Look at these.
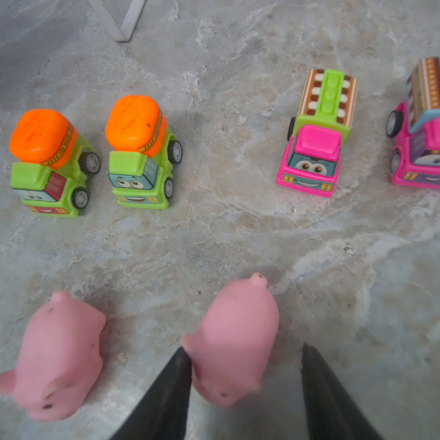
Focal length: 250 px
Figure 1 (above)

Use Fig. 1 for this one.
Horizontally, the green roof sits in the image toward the left.
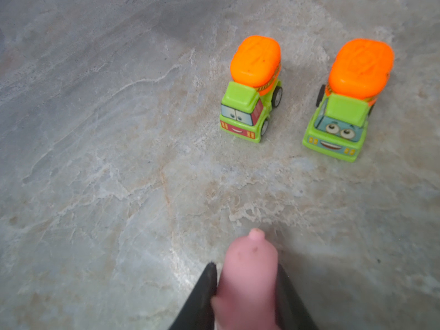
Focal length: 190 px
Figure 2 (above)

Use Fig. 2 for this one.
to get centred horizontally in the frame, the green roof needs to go left.
